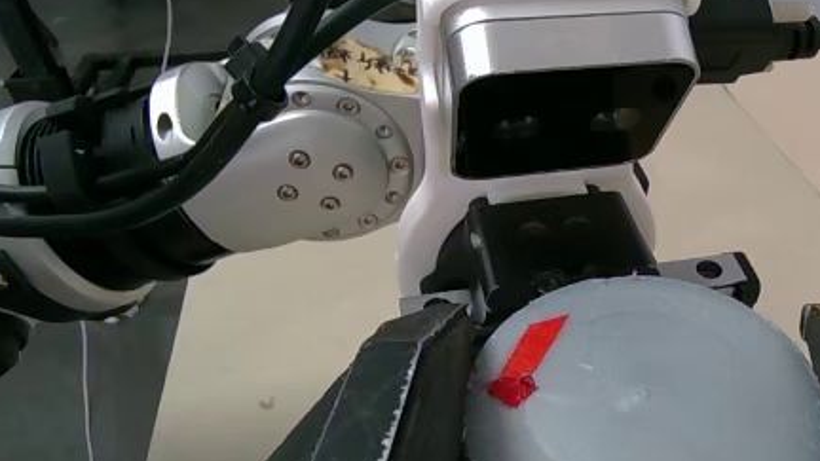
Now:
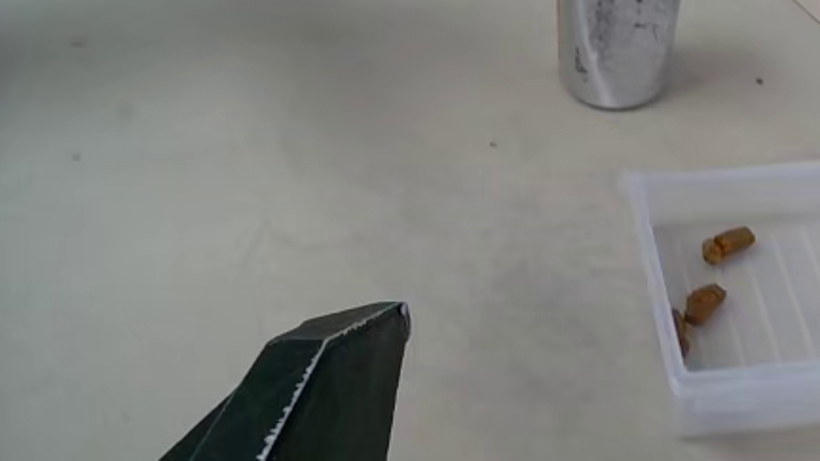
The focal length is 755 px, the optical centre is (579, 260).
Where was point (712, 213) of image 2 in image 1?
out of view
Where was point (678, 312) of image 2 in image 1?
out of view
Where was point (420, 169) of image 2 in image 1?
out of view
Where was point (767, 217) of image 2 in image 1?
out of view
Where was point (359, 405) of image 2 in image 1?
on the gripper
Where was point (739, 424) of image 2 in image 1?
out of view
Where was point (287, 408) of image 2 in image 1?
on the gripper
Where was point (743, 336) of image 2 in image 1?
out of view
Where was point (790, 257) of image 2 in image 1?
out of view
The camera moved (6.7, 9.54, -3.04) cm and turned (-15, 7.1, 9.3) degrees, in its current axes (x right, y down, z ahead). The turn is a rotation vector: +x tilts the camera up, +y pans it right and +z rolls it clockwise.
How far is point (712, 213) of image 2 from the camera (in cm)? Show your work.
Match in image 1: out of view, so can't triangulate
Estimated depth ≈ 32.4 cm
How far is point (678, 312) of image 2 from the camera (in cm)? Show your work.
Match in image 1: out of view, so can't triangulate
Estimated depth ≈ 29.4 cm
